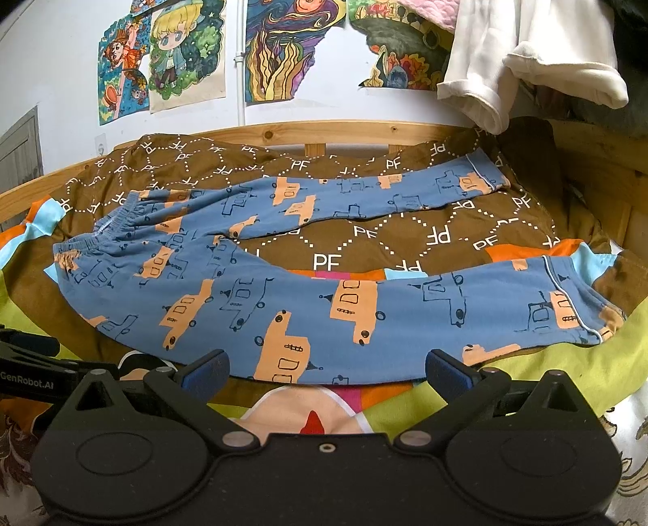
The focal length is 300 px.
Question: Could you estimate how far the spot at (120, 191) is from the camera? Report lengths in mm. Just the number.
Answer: 449

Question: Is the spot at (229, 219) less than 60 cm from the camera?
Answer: yes

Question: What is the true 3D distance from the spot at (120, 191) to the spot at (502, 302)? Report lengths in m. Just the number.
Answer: 0.608

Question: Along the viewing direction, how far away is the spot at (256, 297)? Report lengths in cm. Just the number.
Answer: 30.2

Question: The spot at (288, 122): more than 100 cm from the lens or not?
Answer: no

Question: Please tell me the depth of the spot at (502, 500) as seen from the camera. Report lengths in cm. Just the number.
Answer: 3.4

